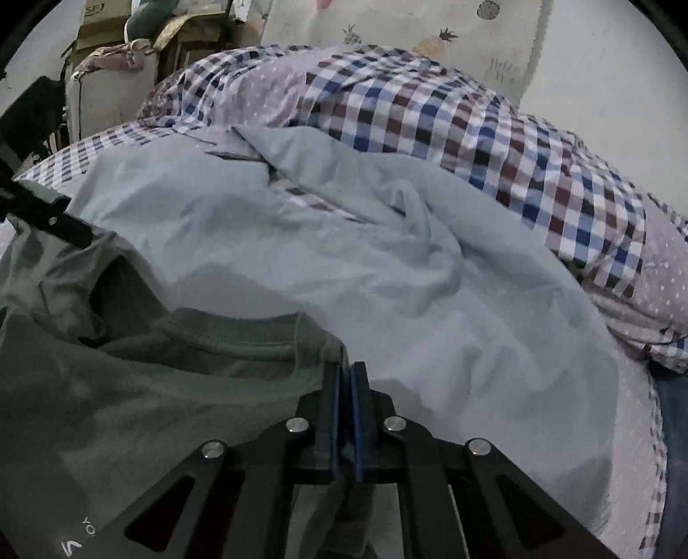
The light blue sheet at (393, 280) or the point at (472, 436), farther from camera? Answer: the light blue sheet at (393, 280)
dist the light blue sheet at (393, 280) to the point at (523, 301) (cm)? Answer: 12.0 cm
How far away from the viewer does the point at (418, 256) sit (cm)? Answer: 25.9 cm
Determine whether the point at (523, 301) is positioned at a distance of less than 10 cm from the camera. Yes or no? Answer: no
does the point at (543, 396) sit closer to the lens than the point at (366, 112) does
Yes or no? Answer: yes
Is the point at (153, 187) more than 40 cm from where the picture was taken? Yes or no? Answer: no
